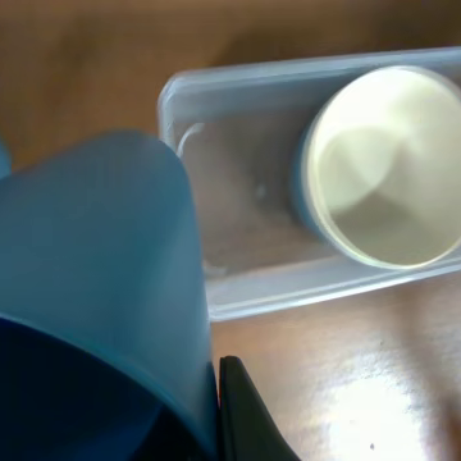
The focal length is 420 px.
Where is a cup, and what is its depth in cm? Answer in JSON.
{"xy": [391, 177], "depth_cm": 41.7}
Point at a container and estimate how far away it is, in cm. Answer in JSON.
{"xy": [237, 110], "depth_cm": 40.3}
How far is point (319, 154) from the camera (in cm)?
40.1
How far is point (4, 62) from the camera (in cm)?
37.2
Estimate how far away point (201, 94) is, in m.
0.335
